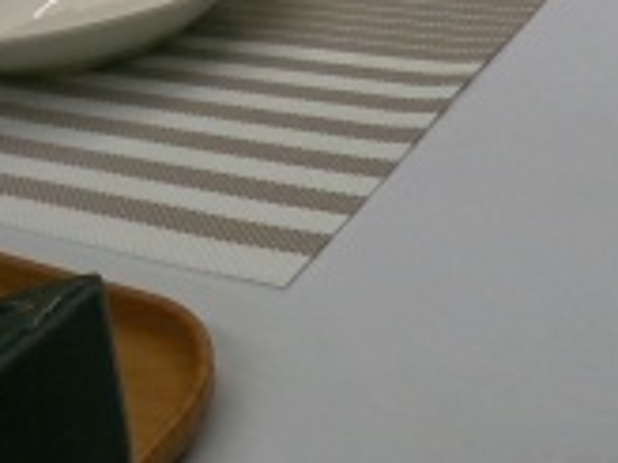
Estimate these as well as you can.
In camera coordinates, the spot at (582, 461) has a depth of 16.0 cm.
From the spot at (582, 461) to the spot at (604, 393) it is 2.1 cm.
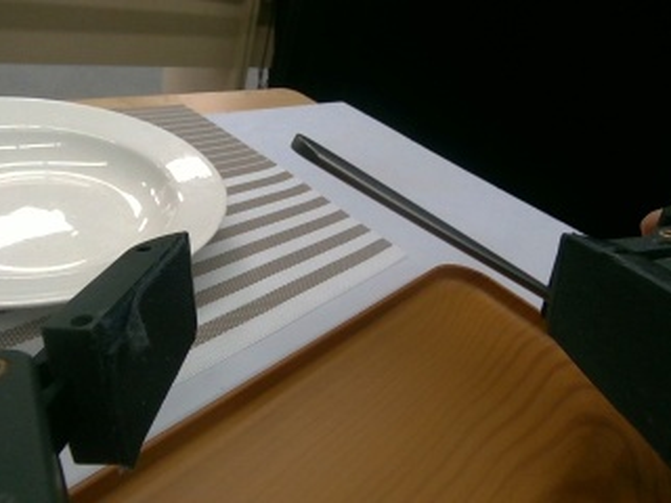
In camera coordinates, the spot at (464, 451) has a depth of 22.3 cm.
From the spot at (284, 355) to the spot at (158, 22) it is 162.3 cm.
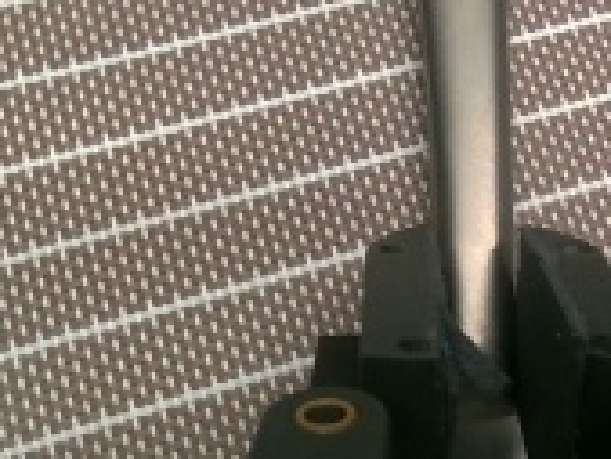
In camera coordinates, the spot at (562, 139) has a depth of 11.6 cm.
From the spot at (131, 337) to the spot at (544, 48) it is 7.5 cm.
